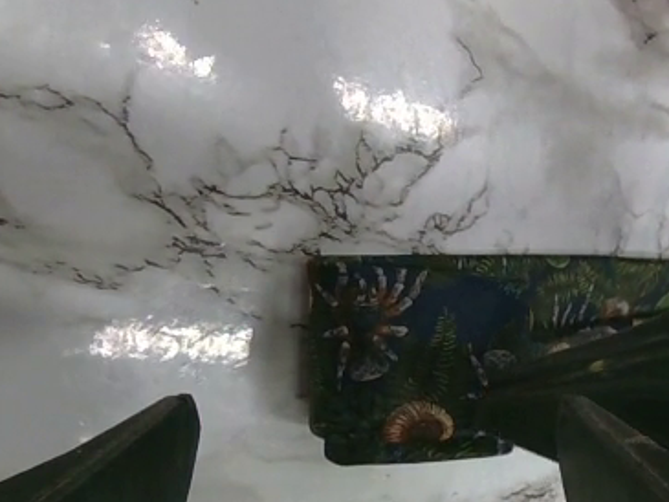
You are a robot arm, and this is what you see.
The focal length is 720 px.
viewer distance to the spot at (308, 54) - 20 centimetres
distant one of the spot at (215, 22), the spot at (618, 163) - the spot at (618, 163)
the spot at (39, 343) depth (from camera) - 18 centimetres
direct distance the spot at (440, 453)–the spot at (215, 22) - 12 centimetres
the spot at (230, 74) z distance from camera - 19 centimetres
distance between the spot at (230, 74) and the spot at (39, 343) - 8 centimetres
the spot at (162, 328) camera depth - 19 centimetres
the spot at (440, 453) distance from lens - 19 centimetres
